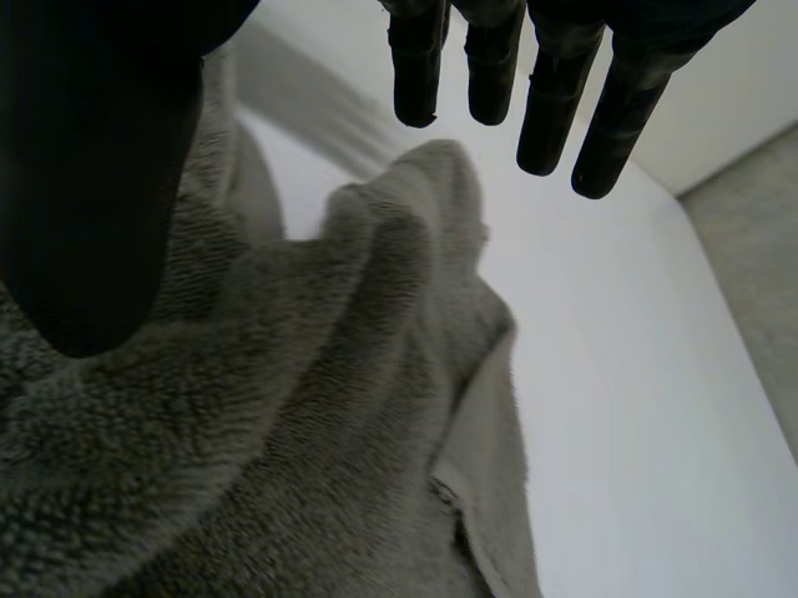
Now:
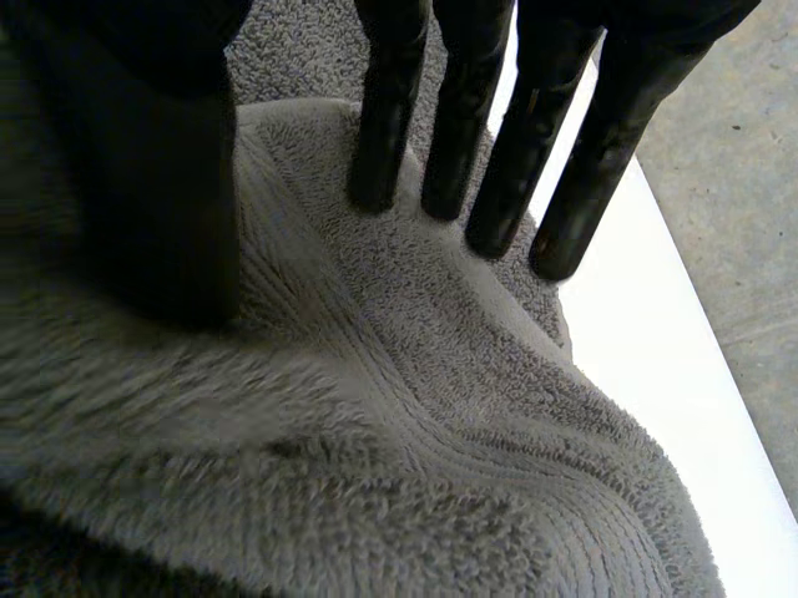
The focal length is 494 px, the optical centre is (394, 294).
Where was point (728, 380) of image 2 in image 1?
out of view
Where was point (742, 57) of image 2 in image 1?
out of view
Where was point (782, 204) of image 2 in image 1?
out of view
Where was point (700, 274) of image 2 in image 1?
out of view
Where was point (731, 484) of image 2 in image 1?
out of view
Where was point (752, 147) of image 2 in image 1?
out of view
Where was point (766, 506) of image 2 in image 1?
out of view
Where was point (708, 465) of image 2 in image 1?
out of view
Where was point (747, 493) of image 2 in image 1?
out of view
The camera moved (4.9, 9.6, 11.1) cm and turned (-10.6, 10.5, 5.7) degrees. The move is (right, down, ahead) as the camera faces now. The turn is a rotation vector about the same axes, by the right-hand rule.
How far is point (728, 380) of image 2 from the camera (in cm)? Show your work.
Match in image 1: out of view, so can't triangulate
Depth ~ 45.4 cm
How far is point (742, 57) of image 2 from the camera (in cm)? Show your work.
Match in image 1: out of view, so can't triangulate
Depth ~ 52.7 cm
